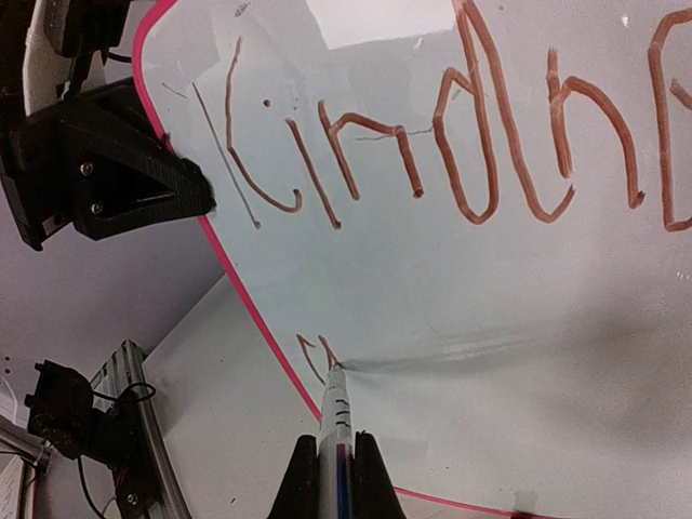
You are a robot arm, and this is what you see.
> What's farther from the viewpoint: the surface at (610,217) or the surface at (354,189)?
The surface at (354,189)
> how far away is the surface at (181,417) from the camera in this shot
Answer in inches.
Roughly 15.9 inches
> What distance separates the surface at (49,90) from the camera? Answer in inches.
Roughly 5.3 inches
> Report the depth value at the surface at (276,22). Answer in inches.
Roughly 3.6 inches
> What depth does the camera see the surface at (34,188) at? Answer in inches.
Roughly 5.3 inches
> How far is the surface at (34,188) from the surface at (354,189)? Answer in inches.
Roughly 6.0 inches
